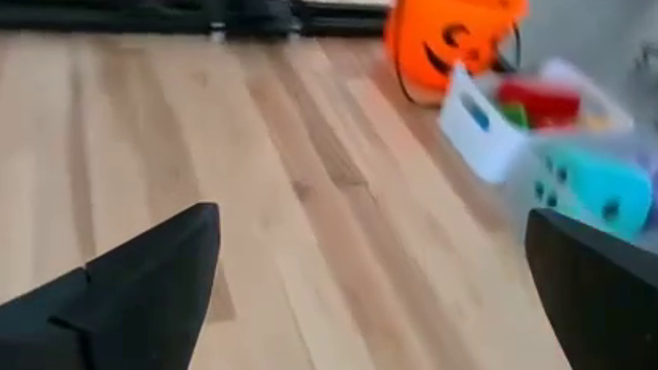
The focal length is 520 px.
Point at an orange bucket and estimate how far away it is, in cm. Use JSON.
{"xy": [458, 10], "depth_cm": 62.2}
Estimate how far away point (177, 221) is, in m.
0.10
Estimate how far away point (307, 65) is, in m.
0.68
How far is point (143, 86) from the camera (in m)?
0.56
